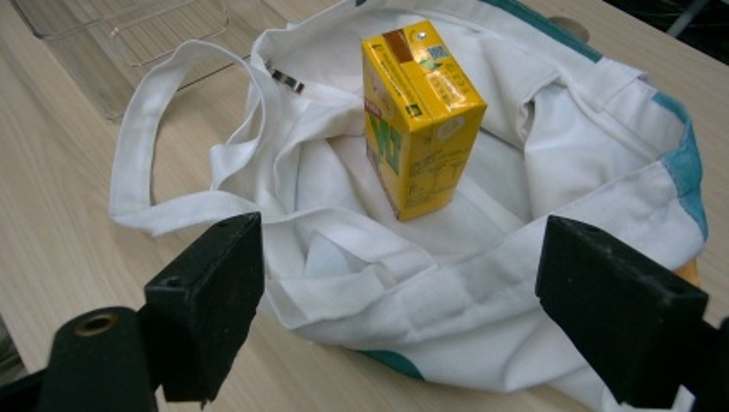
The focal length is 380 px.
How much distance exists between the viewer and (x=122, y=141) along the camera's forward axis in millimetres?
270

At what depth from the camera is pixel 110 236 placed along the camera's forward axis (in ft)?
0.812

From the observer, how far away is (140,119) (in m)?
0.282

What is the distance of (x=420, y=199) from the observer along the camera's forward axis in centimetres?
23.8

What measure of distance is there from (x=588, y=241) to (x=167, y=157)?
0.286 m

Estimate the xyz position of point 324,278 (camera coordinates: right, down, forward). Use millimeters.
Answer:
(-21, 39, 202)

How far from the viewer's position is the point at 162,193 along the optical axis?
26.5 centimetres

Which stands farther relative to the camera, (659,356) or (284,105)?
(284,105)

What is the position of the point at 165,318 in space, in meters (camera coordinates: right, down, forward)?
(-0.034, 0.019, 0.064)

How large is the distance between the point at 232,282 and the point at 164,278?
0.58 inches

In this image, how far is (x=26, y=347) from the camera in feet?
0.694

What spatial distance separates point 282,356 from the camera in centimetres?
21.6

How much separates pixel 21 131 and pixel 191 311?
0.334m

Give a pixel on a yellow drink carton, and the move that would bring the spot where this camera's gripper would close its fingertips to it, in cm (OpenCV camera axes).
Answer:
(416,117), offset (1.5, -4.7, 5.8)

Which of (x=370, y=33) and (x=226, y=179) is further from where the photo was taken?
(x=370, y=33)

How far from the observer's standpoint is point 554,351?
188 millimetres

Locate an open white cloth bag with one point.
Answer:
(551, 213)

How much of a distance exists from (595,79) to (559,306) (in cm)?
22.3

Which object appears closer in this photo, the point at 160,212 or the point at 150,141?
the point at 160,212
